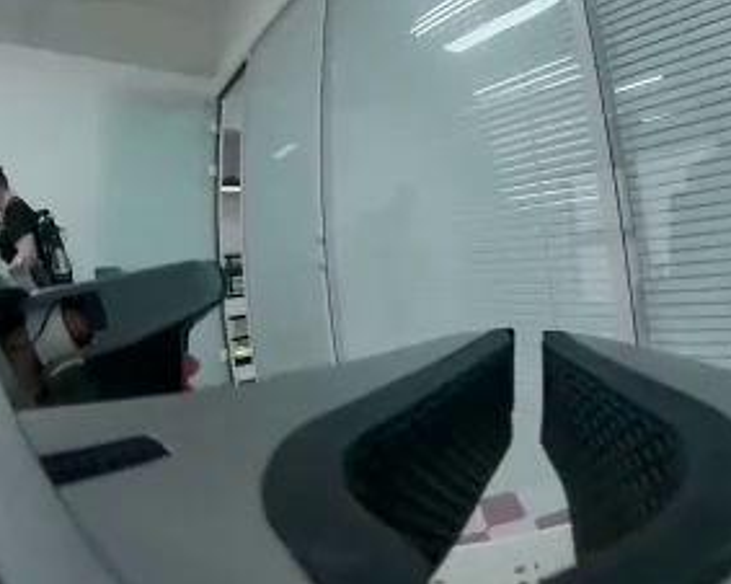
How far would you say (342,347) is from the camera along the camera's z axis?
1.518 m

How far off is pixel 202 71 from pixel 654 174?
3.838 meters

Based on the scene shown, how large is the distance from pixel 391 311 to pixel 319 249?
0.473 meters

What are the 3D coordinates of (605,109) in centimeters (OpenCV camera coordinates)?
(40.0, -29.9, 52.9)

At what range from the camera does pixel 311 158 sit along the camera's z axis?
1.556m

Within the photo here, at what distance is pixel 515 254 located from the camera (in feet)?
2.560

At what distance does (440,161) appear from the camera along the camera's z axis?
92.7 cm

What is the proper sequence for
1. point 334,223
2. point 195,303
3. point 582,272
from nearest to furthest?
point 195,303 → point 582,272 → point 334,223

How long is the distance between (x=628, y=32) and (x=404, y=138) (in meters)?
0.676

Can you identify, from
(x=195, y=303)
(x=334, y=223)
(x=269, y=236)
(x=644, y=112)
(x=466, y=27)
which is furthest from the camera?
(x=269, y=236)

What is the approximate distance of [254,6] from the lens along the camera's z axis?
230.3cm

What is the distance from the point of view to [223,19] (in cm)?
311.8

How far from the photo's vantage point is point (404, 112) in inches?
40.44

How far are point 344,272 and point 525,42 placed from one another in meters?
0.969

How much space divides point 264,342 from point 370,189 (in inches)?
53.16

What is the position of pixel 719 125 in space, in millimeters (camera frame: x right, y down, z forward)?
(508, -215, 375)

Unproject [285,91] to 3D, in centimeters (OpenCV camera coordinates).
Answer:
(-43.1, -89.3, 177.4)

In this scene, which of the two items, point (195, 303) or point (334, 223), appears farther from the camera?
point (334, 223)

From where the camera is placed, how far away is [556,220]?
675 mm

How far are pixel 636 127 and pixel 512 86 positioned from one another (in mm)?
303

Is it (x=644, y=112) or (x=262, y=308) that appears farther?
(x=262, y=308)

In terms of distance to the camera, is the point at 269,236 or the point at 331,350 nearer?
the point at 331,350

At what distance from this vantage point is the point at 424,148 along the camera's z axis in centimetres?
97.1
